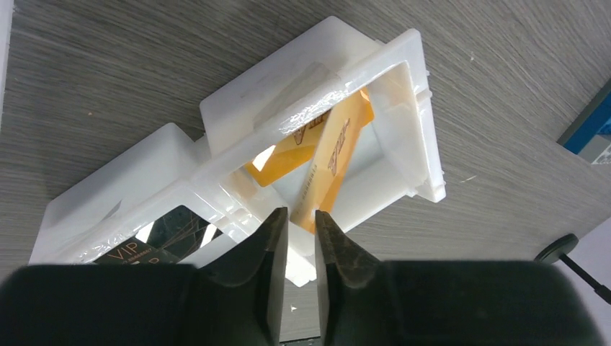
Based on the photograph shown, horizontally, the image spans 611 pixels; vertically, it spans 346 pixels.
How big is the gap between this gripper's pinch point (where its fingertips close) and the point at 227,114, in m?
0.069

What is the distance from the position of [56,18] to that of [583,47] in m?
0.425

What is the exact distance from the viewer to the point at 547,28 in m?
0.269

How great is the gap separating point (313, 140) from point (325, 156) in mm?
28

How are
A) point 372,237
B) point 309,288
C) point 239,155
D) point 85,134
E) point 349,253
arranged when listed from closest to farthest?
point 349,253 → point 239,155 → point 85,134 → point 372,237 → point 309,288

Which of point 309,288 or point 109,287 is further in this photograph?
point 309,288

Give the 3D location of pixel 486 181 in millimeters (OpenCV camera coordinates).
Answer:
(240, 10, 410)

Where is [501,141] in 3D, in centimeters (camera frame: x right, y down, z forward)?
(23.0, -3.8, 36.1)

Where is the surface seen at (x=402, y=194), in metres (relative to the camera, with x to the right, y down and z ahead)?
(0.085, 0.018, 0.273)

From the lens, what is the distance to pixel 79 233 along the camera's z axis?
0.158 m

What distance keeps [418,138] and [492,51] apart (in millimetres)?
147

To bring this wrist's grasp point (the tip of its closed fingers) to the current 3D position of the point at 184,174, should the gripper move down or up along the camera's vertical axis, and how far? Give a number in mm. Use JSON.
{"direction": "up", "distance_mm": 18}

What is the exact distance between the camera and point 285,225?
0.430ft

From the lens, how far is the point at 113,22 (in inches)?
6.17

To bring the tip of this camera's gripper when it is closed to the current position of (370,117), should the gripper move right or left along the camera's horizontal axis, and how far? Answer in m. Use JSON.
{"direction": "right", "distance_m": 0.047}

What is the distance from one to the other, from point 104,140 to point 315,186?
5.36 inches

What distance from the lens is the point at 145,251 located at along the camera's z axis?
0.219 metres

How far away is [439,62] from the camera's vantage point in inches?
9.87

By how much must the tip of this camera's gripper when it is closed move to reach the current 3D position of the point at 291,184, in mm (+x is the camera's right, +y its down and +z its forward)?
(-9, -9, 128)

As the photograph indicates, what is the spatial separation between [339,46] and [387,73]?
29 millimetres

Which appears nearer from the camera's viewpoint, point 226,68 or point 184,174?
point 184,174

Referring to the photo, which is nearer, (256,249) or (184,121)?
(256,249)

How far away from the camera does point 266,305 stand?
0.077 metres

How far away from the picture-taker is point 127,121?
19.1cm

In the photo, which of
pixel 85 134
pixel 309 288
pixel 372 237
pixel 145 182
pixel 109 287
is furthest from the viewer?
pixel 309 288

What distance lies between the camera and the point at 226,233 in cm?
17.0

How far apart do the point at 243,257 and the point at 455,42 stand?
0.801ft
